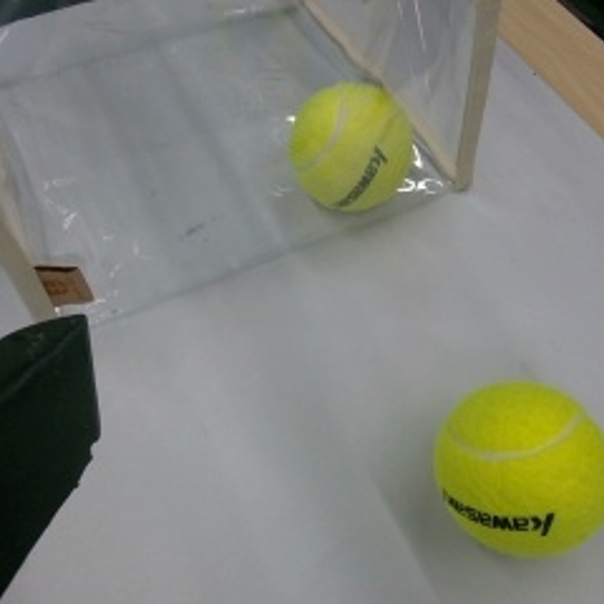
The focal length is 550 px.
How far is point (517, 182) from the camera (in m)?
0.33
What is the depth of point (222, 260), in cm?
29.8
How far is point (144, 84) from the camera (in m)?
0.36
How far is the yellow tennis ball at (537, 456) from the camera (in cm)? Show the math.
Physical span ≈ 6.2 cm
Edge pixels: (464, 530), (584, 411)
Span in the image = √((584 - 464)² + (530 - 411)²) = 169 px
Distance from the camera = focal length · physical span / span in the image = 550 · 6.2 / 169 = 20.2 cm
